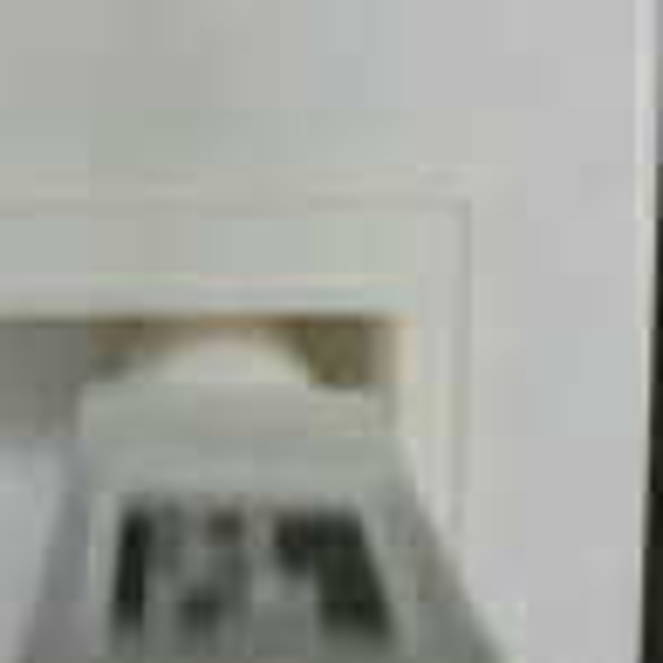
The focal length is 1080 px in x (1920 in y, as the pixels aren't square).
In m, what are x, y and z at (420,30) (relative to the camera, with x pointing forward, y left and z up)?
(0.116, -0.009, 0.018)

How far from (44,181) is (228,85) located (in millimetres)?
21

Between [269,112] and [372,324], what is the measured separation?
1.9 centimetres

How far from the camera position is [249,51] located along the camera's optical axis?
0.373 feet

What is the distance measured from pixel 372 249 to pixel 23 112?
3.8cm

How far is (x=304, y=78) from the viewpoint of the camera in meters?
0.115

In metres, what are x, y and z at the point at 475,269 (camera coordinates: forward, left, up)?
(0.120, -0.016, 0.004)

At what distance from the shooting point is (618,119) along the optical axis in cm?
12.1

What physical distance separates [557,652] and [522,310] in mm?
23

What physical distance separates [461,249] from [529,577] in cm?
2.3

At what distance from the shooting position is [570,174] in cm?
12.1

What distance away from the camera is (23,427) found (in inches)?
5.61

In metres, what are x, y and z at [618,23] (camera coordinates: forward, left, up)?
(0.120, -0.030, 0.019)

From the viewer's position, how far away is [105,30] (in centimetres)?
11.1

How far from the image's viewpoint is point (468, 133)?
119 mm

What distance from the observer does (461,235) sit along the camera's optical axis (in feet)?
0.393

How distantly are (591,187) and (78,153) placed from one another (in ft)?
0.182

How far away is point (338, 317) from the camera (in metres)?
0.120
